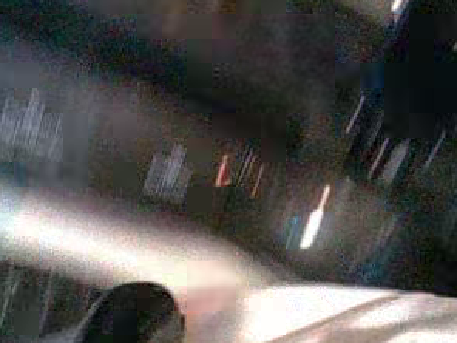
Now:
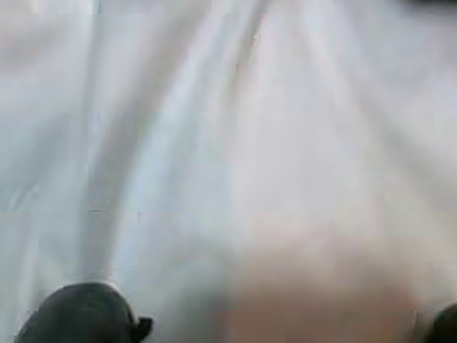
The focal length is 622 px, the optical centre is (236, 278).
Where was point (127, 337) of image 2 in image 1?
on the gripper
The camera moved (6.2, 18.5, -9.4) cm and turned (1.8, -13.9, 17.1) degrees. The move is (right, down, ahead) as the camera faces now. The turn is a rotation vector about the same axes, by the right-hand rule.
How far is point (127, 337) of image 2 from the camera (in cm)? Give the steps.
Same point in image 1: it moves with the camera, so can't triangulate
Depth ≈ 10.0 cm
